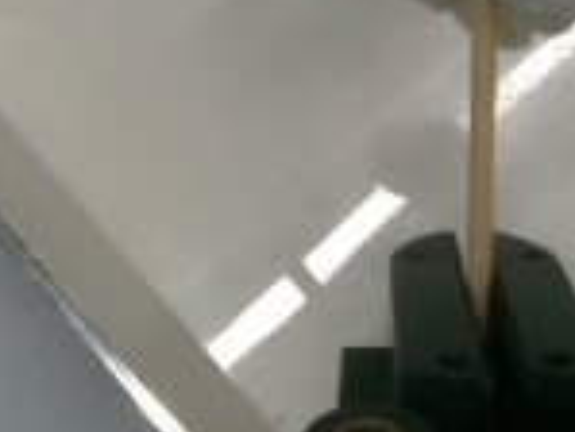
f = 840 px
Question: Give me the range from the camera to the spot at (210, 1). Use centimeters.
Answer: 13.0 cm

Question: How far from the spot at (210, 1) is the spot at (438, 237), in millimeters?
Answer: 50 mm

